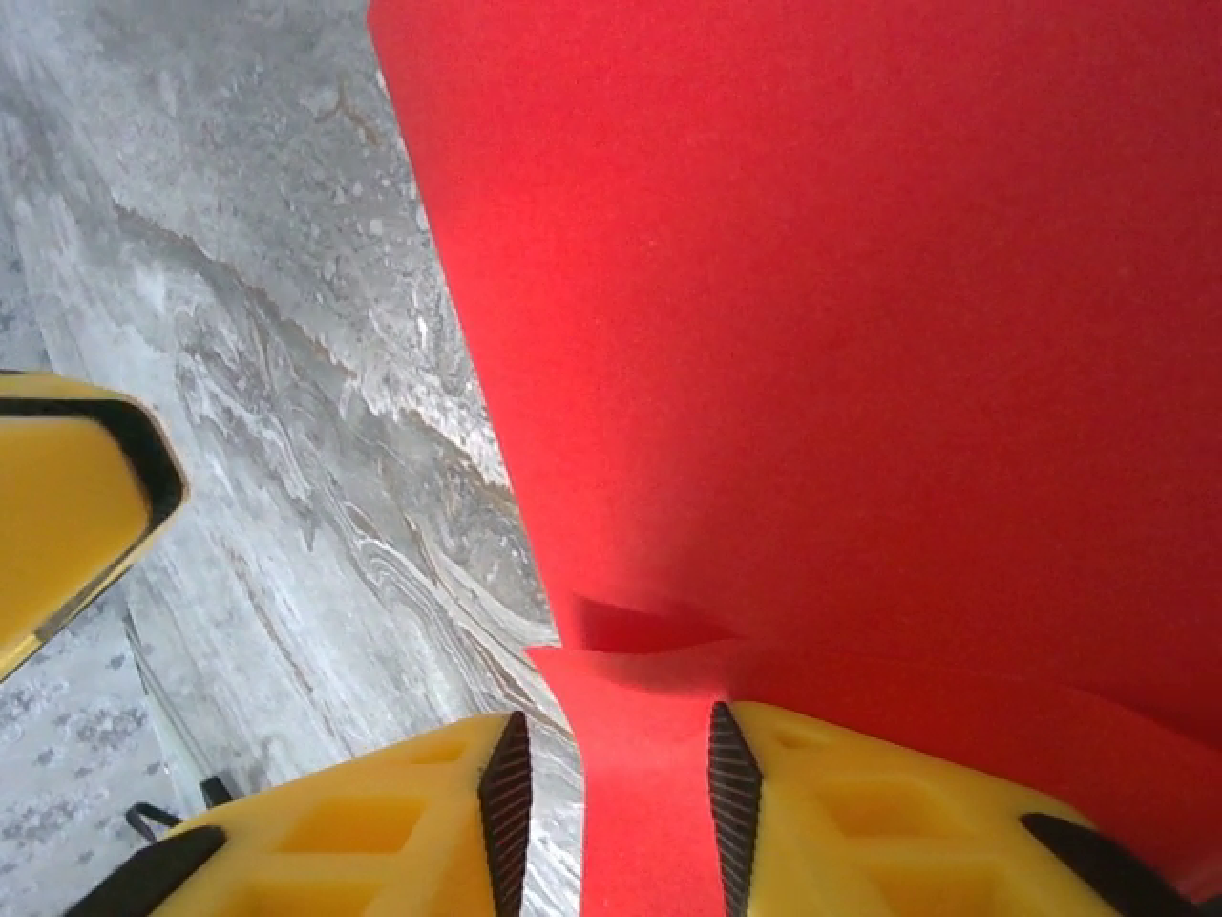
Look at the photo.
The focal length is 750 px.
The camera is 6.2 cm above the table.
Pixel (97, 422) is 4.9 cm above the table.
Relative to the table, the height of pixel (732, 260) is 0.0 cm.
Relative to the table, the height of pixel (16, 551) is 6.0 cm.
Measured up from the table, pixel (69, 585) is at 5.7 cm.
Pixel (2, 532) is 6.1 cm above the table.
